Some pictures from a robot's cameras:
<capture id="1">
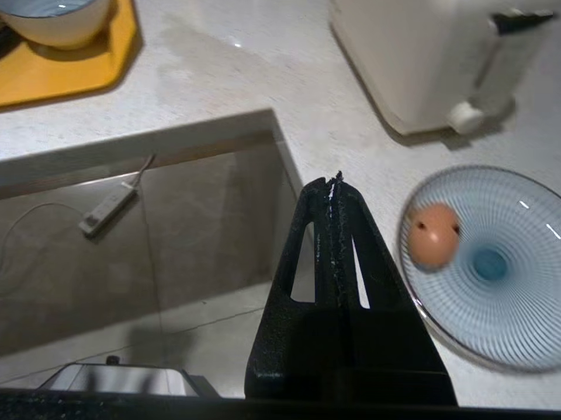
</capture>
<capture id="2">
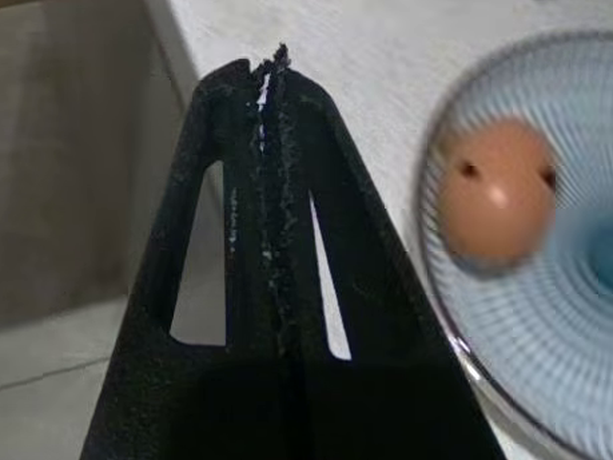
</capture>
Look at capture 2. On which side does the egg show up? right
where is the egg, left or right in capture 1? right
